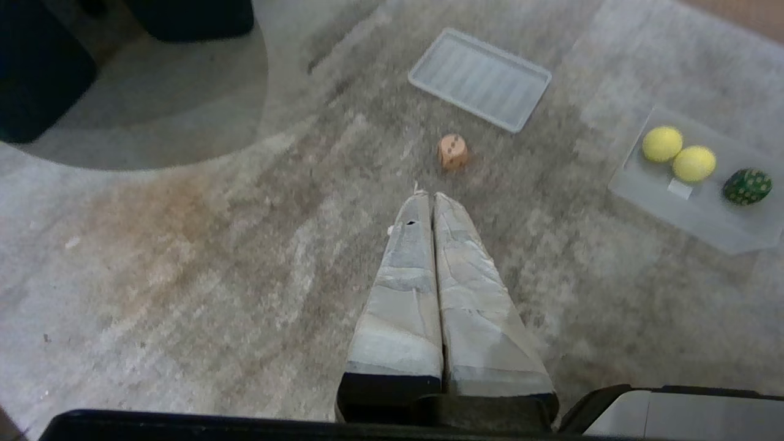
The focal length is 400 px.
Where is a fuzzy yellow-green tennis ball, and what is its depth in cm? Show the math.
Position in the image: (663, 141)
Endpoints: (662, 126), (662, 162)
Span in the image = 162 - 126 = 36 px
Actual span ≈ 6.8 cm
Distance = focal length × actual span / span in the image = 400 × 6.8 / 36 = 75.6 cm
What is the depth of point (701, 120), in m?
0.835
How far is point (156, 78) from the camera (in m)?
0.885
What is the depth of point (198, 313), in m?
0.685
